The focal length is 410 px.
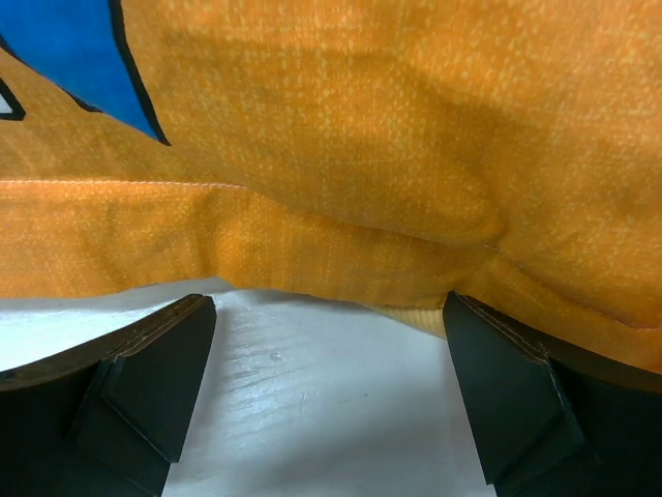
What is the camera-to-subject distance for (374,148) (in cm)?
8.5

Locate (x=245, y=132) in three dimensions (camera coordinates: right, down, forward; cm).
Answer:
(-1.8, -2.5, 8.7)

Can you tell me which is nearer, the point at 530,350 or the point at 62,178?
the point at 530,350

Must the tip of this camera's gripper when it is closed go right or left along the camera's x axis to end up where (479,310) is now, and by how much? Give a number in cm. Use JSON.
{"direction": "right", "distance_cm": 4.8}

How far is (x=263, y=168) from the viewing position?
0.094 metres

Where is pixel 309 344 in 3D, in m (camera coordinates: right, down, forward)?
(-0.007, 0.038, 0.158)

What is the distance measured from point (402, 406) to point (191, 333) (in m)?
0.082

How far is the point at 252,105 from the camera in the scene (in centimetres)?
8.1

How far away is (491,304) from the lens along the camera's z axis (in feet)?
0.433

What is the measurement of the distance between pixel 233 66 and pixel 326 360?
113 millimetres

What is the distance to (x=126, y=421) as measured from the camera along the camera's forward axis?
90 millimetres

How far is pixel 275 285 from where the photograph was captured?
5.64 inches

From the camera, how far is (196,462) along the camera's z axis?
14.0cm

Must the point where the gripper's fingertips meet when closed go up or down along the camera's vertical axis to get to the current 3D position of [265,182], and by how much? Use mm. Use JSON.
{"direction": "up", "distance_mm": 34}

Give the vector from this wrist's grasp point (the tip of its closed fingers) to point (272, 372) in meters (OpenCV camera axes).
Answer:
(-0.018, 0.028, 0.004)

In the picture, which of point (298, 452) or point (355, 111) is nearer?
point (355, 111)

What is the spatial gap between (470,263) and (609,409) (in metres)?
0.068

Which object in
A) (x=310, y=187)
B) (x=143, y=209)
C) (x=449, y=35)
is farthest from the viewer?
(x=143, y=209)

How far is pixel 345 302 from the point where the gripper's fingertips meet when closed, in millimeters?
18

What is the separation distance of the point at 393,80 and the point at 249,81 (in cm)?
2.7

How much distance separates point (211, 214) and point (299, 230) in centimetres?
2.9

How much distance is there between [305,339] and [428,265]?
58mm

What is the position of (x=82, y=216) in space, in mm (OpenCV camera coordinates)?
(-79, -10, 129)

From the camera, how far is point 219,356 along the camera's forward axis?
153mm

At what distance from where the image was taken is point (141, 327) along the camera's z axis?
10.5cm

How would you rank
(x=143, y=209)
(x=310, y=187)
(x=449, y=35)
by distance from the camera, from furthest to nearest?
1. (x=143, y=209)
2. (x=310, y=187)
3. (x=449, y=35)
